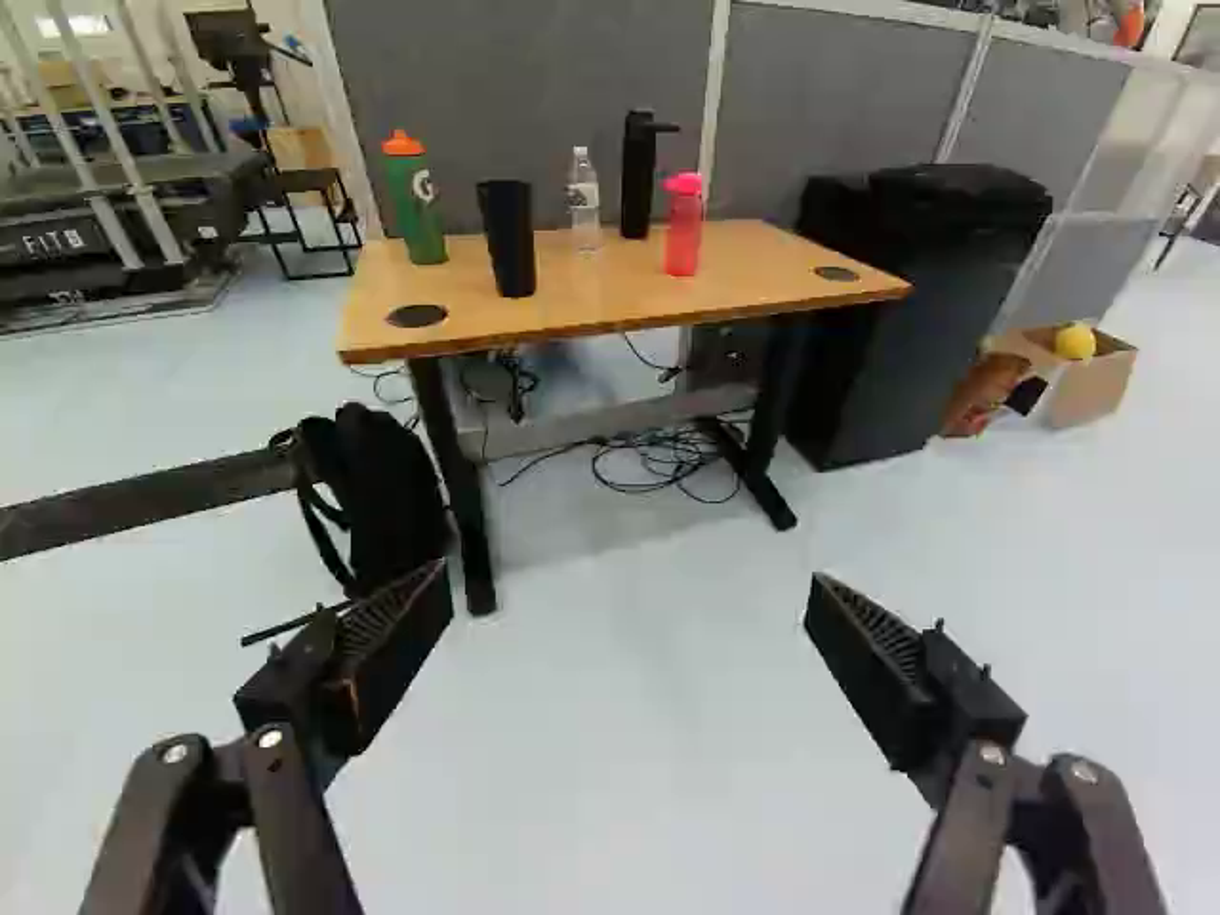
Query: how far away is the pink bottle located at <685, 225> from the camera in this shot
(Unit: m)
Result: It's 0.91 m away.
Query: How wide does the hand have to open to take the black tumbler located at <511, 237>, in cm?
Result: Roughly 8 cm.
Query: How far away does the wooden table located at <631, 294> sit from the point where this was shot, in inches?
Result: The wooden table located at <631, 294> sits about 35 in away.
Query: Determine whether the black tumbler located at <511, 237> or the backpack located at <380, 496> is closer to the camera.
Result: The black tumbler.
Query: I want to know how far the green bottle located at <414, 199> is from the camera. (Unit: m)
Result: 0.88 m or so.
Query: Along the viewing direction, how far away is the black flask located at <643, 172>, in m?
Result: Roughly 1.07 m from the viewpoint.
